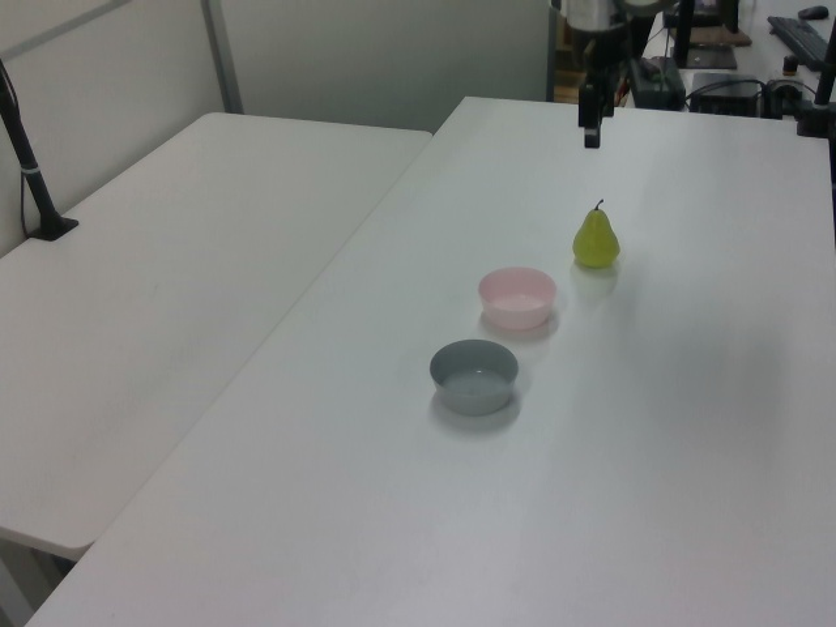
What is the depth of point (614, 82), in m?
1.14
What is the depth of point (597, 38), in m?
1.05
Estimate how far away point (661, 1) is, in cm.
89.2
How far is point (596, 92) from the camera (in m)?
1.06
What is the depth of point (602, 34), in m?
1.06
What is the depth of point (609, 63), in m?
1.07
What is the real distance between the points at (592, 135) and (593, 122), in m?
0.04
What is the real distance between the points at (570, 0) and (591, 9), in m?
0.03
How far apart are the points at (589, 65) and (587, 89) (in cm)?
3.5
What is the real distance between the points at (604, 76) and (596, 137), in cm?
8.4
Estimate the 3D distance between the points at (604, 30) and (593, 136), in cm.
14.4
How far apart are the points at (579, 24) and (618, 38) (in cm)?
5.8
